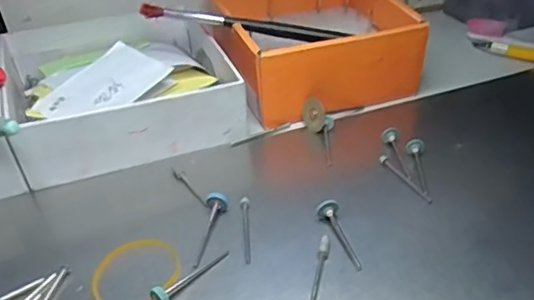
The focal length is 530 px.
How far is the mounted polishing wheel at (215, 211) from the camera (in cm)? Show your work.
Endpoints: (211, 193), (197, 268)
True size ≈ 3.9 cm
Size in the image = √((211 - 197)² + (268 - 193)²) = 76 px
Depth = focal length · true size / size in the image = 530 · 3.9 / 76 = 27.2 cm
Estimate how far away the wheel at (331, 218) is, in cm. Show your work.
Endpoints: (329, 199), (358, 270)
True size ≈ 3.7 cm
Size in the image = √((358 - 329)² + (270 - 199)²) = 77 px
Depth = focal length · true size / size in the image = 530 · 3.7 / 77 = 25.5 cm
